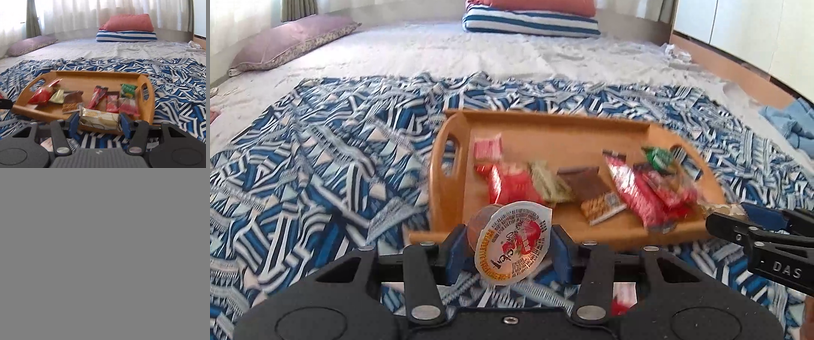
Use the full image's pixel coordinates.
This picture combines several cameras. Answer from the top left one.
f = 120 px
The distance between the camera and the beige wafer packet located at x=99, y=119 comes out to 135 mm.
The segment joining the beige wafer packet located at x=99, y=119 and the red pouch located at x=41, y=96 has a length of 215 mm.
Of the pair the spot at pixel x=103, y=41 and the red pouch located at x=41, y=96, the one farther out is the spot at pixel x=103, y=41.
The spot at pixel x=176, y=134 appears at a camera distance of 70 mm.
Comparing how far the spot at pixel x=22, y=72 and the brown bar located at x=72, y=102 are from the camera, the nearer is the brown bar located at x=72, y=102.
